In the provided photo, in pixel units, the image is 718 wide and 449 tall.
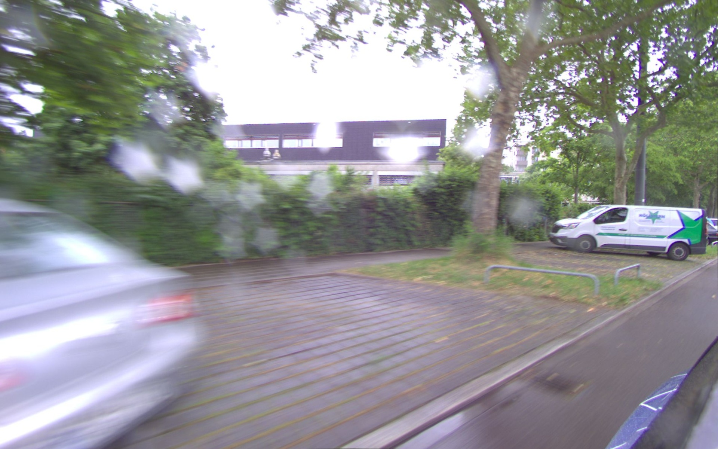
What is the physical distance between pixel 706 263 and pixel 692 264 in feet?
3.91

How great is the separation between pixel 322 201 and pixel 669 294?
8.17 metres

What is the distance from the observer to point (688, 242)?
13716mm

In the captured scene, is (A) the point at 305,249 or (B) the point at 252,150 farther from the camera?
(B) the point at 252,150

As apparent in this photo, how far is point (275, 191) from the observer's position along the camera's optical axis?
9.54 metres

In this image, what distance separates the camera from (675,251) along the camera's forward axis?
13.7 meters

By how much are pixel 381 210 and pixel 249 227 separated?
4.45 m

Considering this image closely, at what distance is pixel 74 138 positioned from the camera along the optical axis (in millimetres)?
16686

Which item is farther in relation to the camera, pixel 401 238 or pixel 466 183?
pixel 466 183

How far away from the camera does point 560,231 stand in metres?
14.9

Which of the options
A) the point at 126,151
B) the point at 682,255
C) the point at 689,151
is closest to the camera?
the point at 682,255

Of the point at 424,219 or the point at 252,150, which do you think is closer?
the point at 424,219

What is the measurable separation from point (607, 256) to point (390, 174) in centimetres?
1354

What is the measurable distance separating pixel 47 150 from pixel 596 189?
1430 inches

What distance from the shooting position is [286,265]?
8.19 meters

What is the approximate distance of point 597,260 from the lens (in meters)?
11.8

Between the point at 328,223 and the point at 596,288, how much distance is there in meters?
6.47

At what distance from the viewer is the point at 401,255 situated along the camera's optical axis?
10435 mm

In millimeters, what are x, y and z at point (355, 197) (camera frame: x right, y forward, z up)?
(22, 11276, 667)

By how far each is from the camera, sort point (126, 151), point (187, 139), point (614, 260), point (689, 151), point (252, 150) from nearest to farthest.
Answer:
point (614, 260)
point (126, 151)
point (187, 139)
point (689, 151)
point (252, 150)

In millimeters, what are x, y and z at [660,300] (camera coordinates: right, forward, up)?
(5937, 7183, -1488)

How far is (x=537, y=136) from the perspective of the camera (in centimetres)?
2211

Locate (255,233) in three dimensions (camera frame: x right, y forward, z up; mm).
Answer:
(-2396, 9043, -312)
